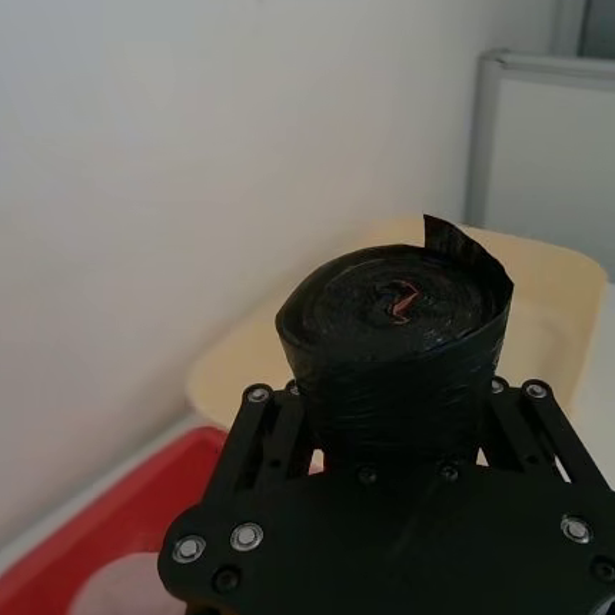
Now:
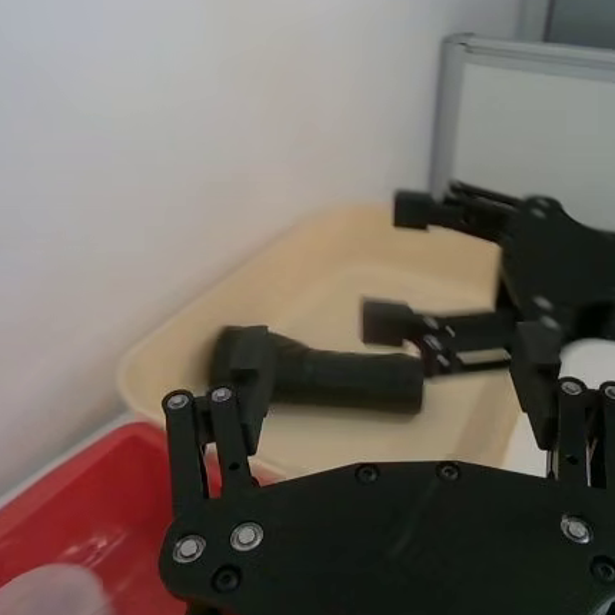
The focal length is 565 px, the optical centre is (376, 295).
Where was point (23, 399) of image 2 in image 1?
[99, 404]
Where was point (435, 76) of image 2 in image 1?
[472, 90]
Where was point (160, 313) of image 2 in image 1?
[217, 324]
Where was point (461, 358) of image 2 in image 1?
moved
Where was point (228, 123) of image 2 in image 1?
[279, 146]
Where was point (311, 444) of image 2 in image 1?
hidden
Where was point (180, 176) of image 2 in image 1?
[236, 196]
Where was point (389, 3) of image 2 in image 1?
[428, 24]
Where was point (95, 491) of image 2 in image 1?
[169, 489]
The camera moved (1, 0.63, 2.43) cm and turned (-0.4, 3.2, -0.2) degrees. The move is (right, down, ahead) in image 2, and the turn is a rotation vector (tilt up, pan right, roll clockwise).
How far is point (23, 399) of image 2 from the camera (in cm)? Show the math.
Same point in image 1: (99, 404)
Lens distortion: small
Without the rotation = (99, 404) rotated by (0.4, -3.2, 0.2) degrees = (59, 402)
Parallax in x = 59 − 23 = 36 px
Pixels from centre = 59 − 376 = -317 px
Depth = (focal length × move right − pixels from centre × move ahead) ÷ parallax = (565 × 1 − (-317) × 2.43) ÷ 36 = (565 − (-770.31)) ÷ 36 = 1335.31 ÷ 36 = 37.1 cm
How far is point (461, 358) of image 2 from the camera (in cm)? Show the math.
Same point in image 1: it moved, so can't triangulate
Depth by eye ≈ 19.1 cm
